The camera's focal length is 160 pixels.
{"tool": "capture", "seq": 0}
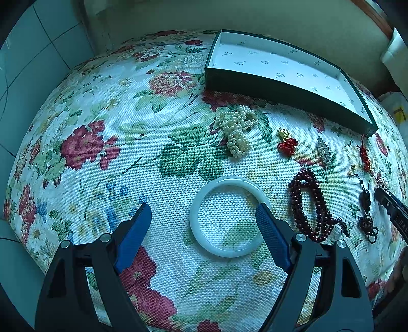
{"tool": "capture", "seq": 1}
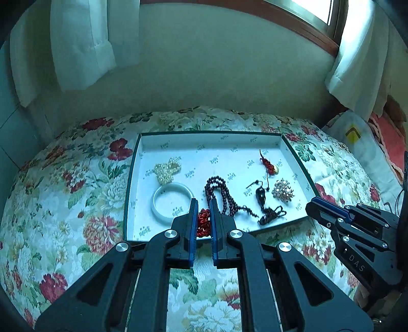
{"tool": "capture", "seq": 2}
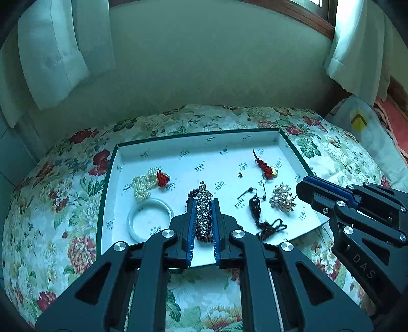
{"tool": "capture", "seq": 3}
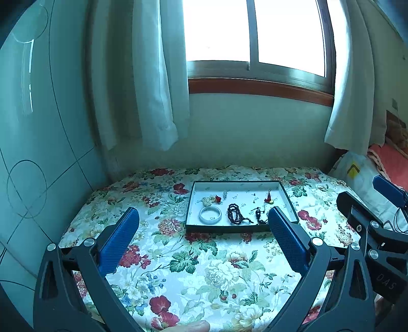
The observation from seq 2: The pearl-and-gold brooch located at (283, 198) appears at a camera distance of 8 in.
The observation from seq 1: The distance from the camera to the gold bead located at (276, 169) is 12 in.
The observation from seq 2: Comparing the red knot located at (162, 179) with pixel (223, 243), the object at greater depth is the red knot located at (162, 179).
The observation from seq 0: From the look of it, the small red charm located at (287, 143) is 6 in from the camera.
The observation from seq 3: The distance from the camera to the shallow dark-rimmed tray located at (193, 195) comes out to 21 in.
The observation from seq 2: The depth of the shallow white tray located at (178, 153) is 11 in.
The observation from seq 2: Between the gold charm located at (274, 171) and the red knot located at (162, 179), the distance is 7 in.
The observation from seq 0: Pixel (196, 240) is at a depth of 5 in.
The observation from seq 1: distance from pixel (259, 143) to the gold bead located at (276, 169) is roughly 3 in
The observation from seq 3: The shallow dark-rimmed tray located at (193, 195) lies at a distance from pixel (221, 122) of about 14 in.
